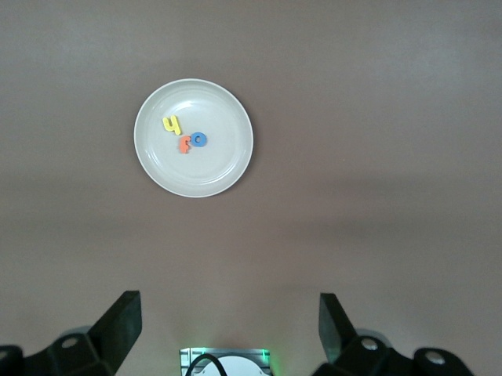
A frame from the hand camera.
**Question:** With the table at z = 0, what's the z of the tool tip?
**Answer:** 39.8 cm

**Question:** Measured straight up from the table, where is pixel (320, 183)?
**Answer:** 0.0 cm

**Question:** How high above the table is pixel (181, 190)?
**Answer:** 1.9 cm

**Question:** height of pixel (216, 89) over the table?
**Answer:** 2.2 cm

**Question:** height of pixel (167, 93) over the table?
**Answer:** 1.5 cm

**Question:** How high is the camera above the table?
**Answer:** 53.9 cm

